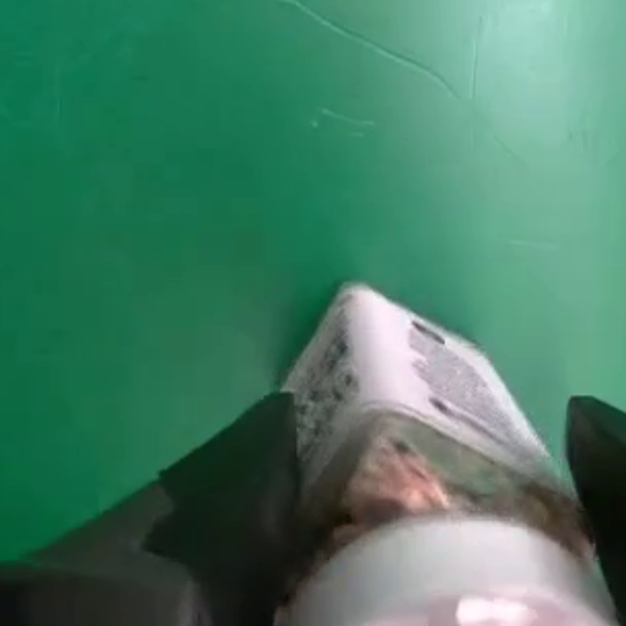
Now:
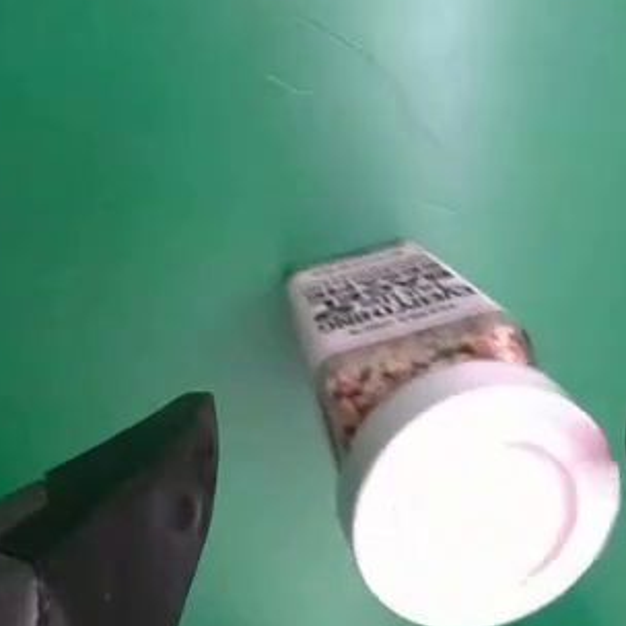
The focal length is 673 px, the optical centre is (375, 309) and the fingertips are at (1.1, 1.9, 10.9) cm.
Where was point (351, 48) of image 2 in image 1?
[416, 66]
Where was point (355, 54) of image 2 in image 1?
[421, 72]
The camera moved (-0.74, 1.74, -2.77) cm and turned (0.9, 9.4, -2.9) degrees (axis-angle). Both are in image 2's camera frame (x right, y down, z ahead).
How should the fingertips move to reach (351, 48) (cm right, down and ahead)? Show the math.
Same point in image 1: (416, 66)
Lens distortion: small
With the camera's turn undone = (416, 66) rotated by (-0.9, -9.4, 2.9) degrees = (317, 77)
Parallax in x = 317 − 351 = -34 px
Pixels from centre = 317 − 375 = -58 px
Depth = (focal length × move right − pixels from centre × move ahead) ÷ parallax = (673 × (-0.74) − (-58) × (-2.77)) ÷ (-34) = (-498.02 − 160.66) ÷ (-34) = -658.68 ÷ (-34) = 19.4 cm
Right of the camera = (x − centre x) × depth ÷ focal length = (351 − 375) × 19.4 ÷ 673 = -0.7 cm
Down from the camera = (y − centre y) × depth ÷ focal length = (48 − 309) × 19.4 ÷ 673 = -7.5 cm
From the fingertips = (right, down, depth) − fingertips = (-0.7, -7.5, 19.4) − (1.1, 1.9, 10.9) = (-1.8, -9.4, 8.5) cm
Between the fingers? no
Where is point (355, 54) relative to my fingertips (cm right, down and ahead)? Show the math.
Same point in image 1: (421, 72)
Lens distortion: small
With the camera's turn undone = (421, 72) rotated by (-0.9, -9.4, 2.9) degrees = (322, 83)
Parallax in x = 322 − 355 = -33 px
Pixels from centre = 322 − 375 = -53 px
Depth = (focal length × move right − pixels from centre × move ahead) ÷ parallax = (673 × (-0.74) − (-53) × (-2.77)) ÷ (-33) = (-498.02 − 146.81) ÷ (-33) = -644.83 ÷ (-33) = 19.5 cm
Right of the camera = (x − centre x) × depth ÷ focal length = (355 − 375) × 19.5 ÷ 673 = -0.6 cm
Down from the camera = (y − centre y) × depth ÷ focal length = (54 − 309) × 19.5 ÷ 673 = -7.4 cm
From the fingertips = (right, down, depth) − fingertips = (-0.6, -7.4, 19.5) − (1.1, 1.9, 10.9) = (-1.7, -9.3, 8.6) cm
Between the fingers? no
